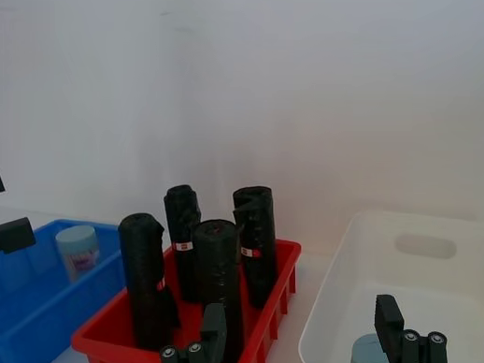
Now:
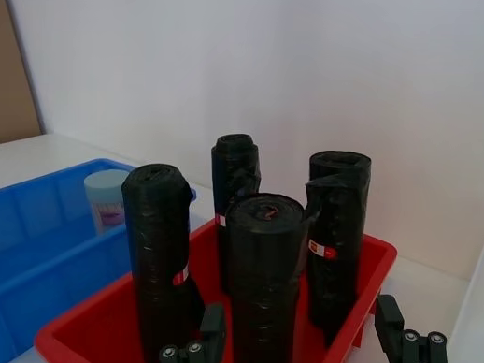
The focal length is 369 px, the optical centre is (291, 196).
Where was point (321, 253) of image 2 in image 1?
[250, 254]
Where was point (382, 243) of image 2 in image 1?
[290, 243]
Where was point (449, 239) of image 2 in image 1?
[337, 233]
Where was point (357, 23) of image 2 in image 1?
[250, 97]
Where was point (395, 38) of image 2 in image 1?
[277, 105]
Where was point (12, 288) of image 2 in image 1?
[34, 319]
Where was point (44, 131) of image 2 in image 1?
out of view
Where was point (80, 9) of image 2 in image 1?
[12, 95]
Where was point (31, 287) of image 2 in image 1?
[45, 318]
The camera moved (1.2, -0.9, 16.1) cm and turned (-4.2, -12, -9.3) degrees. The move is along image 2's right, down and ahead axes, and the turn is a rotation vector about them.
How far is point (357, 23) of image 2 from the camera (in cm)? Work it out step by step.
Same point in image 1: (250, 97)
Lens distortion: small
Without the rotation = (250, 97) rotated by (4.2, 12, 9.3) degrees = (346, 68)
Shift in y = 68 - 23 = 45 px
Pixels from centre = 68 - 196 = -128 px
Depth = (focal length * move down - pixels from centre * move ahead) / shift = (369 * (-0.9) - (-128) * 16.1) / 45 = (-332.1 - (-2060.8)) / 45 = 1728.7 / 45 = 38.4 cm
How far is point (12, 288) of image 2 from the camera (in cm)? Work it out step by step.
Same point in image 1: (34, 319)
Lens distortion: small
Without the rotation = (34, 319) rotated by (4.2, 12, 9.3) degrees = (127, 246)
Shift in x = 127 - 12 = 115 px
Pixels from centre = 127 - 291 = -164 px
Depth = (focal length * move right - pixels from centre * move ahead) / shift = (369 * 1.2 - (-164) * 16.1) / 115 = (442.8 - (-2640.4)) / 115 = 3083.2 / 115 = 26.8 cm
